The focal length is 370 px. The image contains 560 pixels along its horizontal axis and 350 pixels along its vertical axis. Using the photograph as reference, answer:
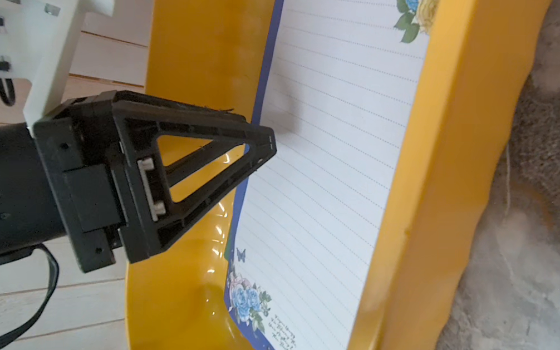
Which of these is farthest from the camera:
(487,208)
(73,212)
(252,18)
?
(252,18)

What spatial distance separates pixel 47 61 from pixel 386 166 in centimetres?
15.0

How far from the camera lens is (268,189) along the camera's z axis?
0.26 meters

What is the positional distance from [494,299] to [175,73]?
24.0 centimetres

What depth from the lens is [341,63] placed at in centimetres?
19.8

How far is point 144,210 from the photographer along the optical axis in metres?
0.18

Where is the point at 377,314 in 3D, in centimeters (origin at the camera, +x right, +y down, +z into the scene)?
(2.3, 3.1, 8.6)

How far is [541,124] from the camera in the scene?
0.11m

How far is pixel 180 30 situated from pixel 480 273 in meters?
0.24

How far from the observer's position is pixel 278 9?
0.25 metres

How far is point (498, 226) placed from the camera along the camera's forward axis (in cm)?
12.7

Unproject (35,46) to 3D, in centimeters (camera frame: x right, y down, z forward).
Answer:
(-10.1, -5.1, 17.9)

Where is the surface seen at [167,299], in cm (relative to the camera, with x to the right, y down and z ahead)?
(-8.7, 9.4, 32.6)

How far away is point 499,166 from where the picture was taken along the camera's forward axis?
0.414 ft

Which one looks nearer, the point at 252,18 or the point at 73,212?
the point at 73,212

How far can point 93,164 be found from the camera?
0.572ft

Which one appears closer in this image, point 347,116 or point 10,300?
point 347,116

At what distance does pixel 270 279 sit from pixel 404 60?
16.0 centimetres

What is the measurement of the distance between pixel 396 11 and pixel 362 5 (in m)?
0.02

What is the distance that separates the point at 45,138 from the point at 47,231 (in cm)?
4.6

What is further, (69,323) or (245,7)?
(69,323)

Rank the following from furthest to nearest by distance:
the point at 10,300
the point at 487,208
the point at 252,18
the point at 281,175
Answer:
the point at 10,300 > the point at 252,18 > the point at 281,175 > the point at 487,208

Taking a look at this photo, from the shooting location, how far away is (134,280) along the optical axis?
1.042 feet
